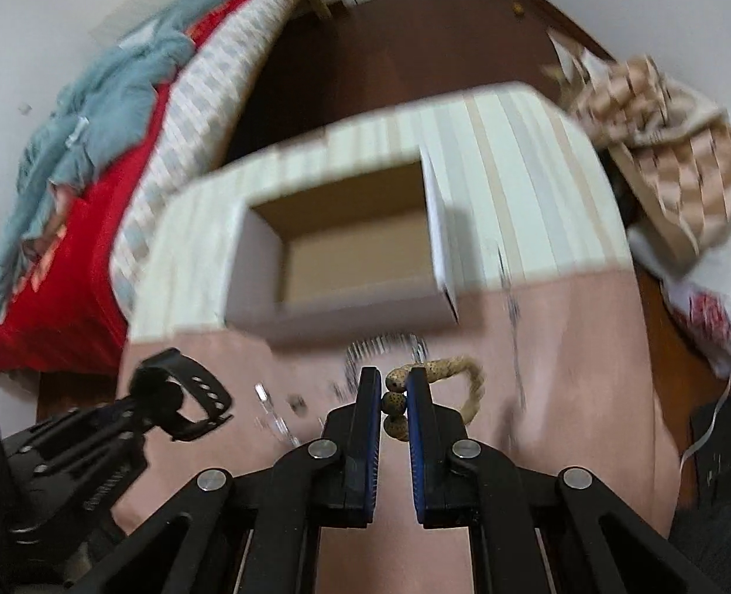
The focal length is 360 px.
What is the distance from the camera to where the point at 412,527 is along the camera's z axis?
0.223 m

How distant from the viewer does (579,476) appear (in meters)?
0.062

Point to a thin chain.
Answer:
(511,299)

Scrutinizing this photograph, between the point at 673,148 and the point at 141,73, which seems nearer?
the point at 673,148

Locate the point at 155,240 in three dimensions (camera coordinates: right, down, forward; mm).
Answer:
(-332, -85, 495)

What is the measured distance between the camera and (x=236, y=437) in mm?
306

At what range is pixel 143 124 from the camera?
24.07 inches

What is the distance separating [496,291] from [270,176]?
31.7 cm

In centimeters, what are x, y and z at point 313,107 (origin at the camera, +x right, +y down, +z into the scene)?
(-21.5, -74.3, 127.4)

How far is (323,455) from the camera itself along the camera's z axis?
0.080m

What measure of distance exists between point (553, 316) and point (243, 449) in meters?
0.290

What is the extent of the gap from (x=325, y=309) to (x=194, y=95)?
71.8cm

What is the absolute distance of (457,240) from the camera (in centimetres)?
30.3

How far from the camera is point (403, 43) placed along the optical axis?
1.287 meters

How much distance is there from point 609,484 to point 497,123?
1.170 ft

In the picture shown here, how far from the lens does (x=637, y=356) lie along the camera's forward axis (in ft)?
0.688

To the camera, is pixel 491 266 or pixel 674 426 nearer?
pixel 491 266

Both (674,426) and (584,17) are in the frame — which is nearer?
(674,426)

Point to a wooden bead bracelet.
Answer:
(451, 368)
